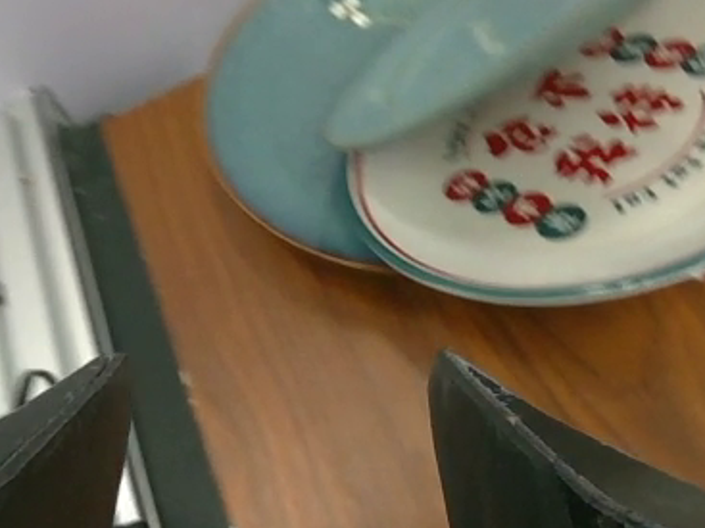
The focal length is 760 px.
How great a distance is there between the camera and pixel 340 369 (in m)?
0.331

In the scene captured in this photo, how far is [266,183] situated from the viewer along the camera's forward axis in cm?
34.7

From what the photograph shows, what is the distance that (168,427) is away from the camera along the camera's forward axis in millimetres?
332

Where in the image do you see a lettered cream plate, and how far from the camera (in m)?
(615,135), 0.316 m

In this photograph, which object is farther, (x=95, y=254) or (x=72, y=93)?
(x=72, y=93)

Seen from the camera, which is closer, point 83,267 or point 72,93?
point 83,267

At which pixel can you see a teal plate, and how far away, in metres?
(269, 58), 0.387 metres

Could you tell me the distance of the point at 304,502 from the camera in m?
0.306

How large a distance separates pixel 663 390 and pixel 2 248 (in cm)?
32.5

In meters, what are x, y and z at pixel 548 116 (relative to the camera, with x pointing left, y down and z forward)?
(-0.085, -0.065, 0.341)

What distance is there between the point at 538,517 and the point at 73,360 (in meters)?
0.306

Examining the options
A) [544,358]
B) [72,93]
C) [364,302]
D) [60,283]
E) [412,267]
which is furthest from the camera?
[72,93]

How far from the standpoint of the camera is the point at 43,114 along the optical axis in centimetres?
43.8

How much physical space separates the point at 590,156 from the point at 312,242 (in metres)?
0.118

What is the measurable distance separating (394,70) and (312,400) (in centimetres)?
14.5

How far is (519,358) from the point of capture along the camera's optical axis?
31.9 cm

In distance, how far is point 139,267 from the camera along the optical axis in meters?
0.375

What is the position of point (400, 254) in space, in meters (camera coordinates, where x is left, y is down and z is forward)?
(-0.018, -0.004, 0.299)

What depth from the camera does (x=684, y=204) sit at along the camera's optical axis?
0.907 ft
